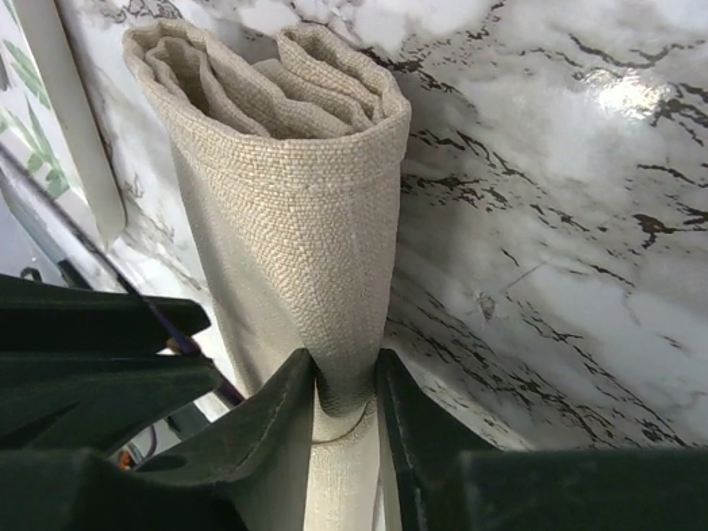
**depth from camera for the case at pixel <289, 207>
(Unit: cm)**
roughly 9.8 centimeters

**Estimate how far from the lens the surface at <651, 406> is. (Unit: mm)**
roughly 97 millimeters

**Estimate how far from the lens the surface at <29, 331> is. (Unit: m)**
roughly 0.150 meters

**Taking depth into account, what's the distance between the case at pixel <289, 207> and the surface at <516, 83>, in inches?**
roughly 1.8 inches

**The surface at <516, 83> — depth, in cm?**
roughly 9.0 centimeters

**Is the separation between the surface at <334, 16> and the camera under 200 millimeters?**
yes

